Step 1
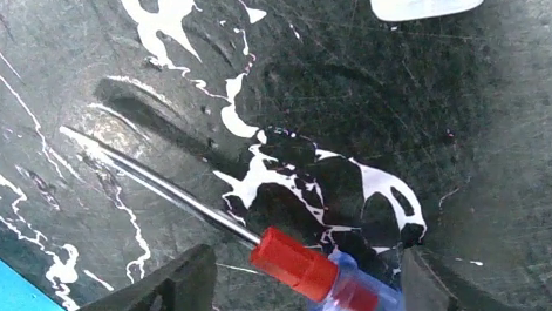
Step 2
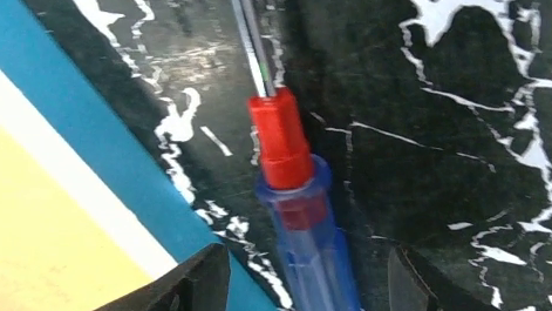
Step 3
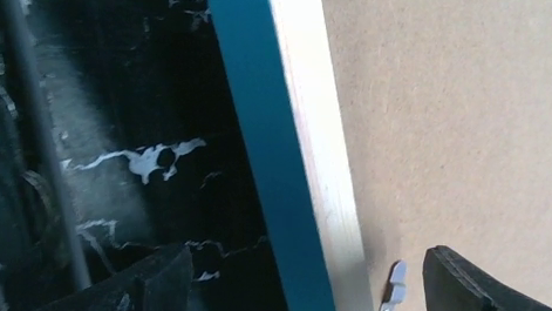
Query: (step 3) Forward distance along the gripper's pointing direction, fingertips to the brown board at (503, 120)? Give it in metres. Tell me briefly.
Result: Something like 0.077 meters.
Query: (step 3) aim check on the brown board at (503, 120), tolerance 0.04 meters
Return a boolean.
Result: false
